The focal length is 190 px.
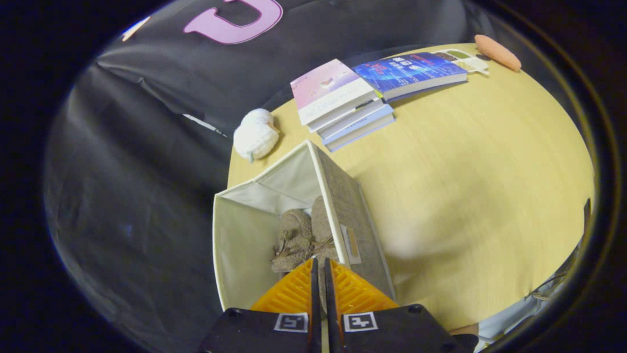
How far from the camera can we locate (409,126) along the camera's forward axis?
341mm

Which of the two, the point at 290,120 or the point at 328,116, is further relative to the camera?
the point at 290,120

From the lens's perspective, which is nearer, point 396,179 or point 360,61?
point 396,179

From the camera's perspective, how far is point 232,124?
2.521 feet

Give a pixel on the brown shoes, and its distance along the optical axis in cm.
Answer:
(302, 237), 29.5 cm

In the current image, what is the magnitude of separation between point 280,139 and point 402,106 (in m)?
0.343

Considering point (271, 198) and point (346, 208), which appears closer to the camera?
point (346, 208)

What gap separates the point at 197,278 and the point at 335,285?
1.832 feet

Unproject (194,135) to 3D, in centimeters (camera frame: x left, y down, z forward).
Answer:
(47.7, -19.9, 63.5)

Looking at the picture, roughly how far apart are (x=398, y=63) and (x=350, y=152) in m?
0.314

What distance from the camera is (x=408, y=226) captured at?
0.854ft

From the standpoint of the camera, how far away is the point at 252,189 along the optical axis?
0.265 metres

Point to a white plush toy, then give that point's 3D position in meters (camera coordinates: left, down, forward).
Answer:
(255, 133), at (0.151, -0.129, 0.466)

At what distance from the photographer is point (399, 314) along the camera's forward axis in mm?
55

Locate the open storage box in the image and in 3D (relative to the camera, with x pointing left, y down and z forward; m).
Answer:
(274, 208), at (0.072, 0.066, 0.332)

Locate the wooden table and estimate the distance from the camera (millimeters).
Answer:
(469,179), 231 millimeters

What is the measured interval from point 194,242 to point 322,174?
20.93 inches

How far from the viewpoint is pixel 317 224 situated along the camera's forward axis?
11.66 inches

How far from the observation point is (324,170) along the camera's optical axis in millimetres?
196

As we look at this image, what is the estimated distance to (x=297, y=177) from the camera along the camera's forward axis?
263mm

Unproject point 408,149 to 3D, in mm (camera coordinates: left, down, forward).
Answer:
(-177, -62, 320)
